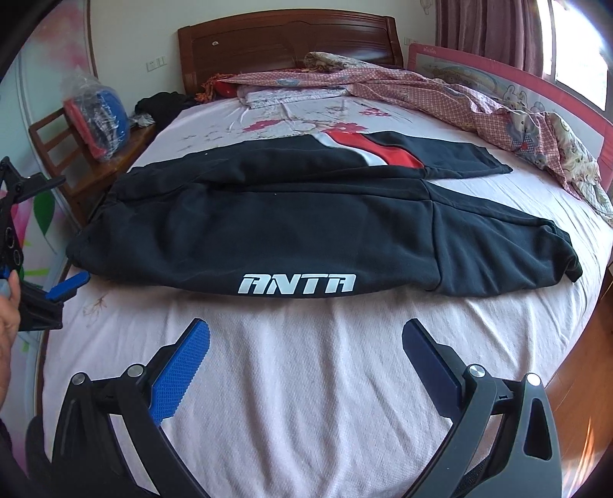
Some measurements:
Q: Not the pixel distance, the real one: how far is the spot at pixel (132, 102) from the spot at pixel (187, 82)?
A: 20.0 inches.
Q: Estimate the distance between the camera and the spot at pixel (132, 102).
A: 45.0 inches.
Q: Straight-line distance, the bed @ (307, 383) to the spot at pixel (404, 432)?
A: 3.4 inches.
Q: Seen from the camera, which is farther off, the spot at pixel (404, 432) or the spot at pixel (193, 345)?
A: The spot at pixel (404, 432).
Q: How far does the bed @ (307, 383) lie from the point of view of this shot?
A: 6.2 inches.
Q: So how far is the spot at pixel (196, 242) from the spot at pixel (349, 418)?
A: 9.1 inches.
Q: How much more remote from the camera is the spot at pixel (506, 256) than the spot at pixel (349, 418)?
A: 2.7 inches.
